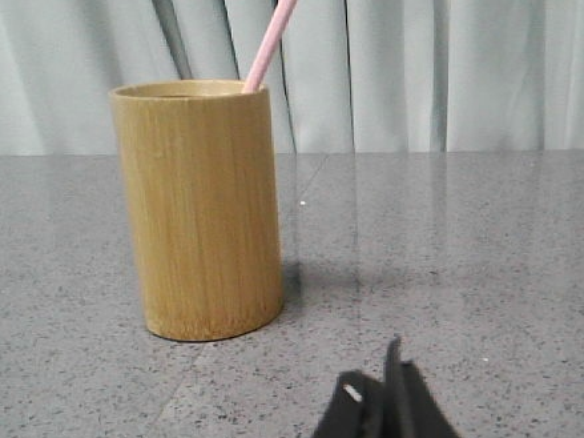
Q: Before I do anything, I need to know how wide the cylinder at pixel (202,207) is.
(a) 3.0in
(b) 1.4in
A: (a)
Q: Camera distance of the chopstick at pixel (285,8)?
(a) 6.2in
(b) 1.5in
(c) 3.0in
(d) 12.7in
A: (d)
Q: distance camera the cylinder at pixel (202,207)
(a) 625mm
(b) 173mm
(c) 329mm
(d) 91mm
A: (c)
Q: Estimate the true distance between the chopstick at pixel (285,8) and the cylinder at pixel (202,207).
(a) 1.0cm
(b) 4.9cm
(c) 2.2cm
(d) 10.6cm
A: (d)
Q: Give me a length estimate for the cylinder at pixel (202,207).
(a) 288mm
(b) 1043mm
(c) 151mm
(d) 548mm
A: (c)
